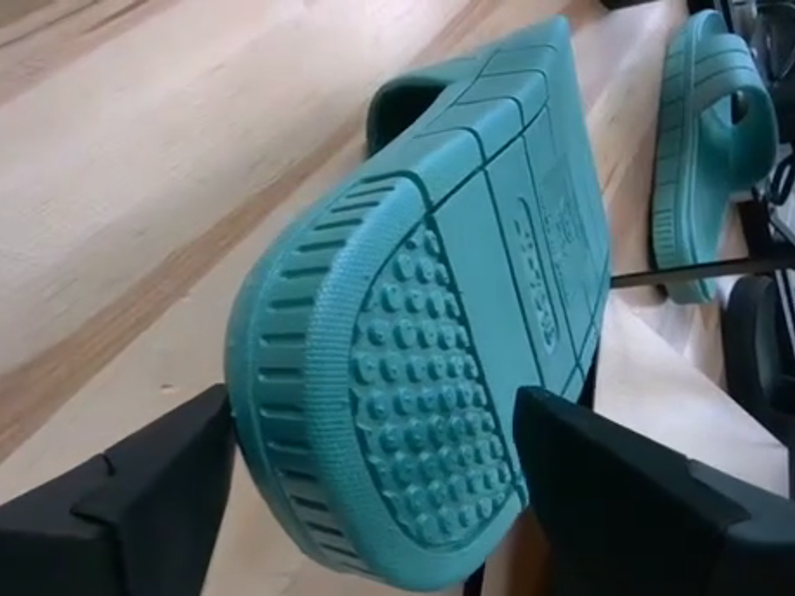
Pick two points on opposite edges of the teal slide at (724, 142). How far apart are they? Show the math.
Physical span: about 9.4 cm
Opposite edges: (659, 137), (776, 146)
Span in the image = sqrt((776 - 659)^2 + (146 - 137)^2) = 117 px
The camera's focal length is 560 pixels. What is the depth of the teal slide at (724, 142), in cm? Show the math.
Distance = focal length * physical span / span in the image = 560 * 9.4 / 117 = 45.0 cm
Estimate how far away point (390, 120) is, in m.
0.198
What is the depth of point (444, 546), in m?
0.109
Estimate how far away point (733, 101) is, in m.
0.425
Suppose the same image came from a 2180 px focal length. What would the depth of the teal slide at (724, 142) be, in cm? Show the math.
Distance = focal length * physical span / span in the image = 2180 * 9.4 / 117 = 175.1 cm
